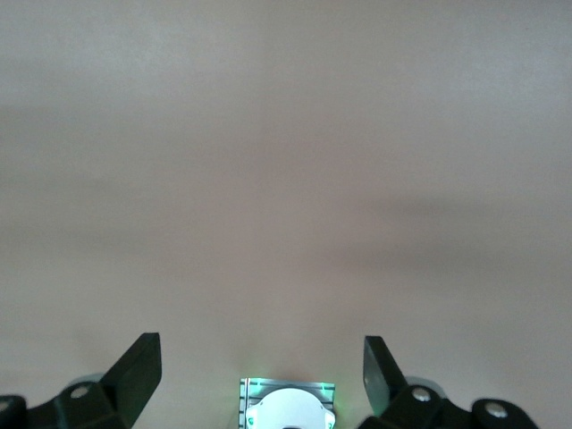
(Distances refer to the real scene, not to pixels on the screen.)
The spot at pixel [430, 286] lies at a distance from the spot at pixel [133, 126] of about 589 mm.
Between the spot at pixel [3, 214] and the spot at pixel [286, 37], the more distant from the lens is the spot at pixel [3, 214].
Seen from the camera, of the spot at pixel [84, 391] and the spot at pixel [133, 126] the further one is the spot at pixel [133, 126].
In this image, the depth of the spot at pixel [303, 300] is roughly 651 mm.
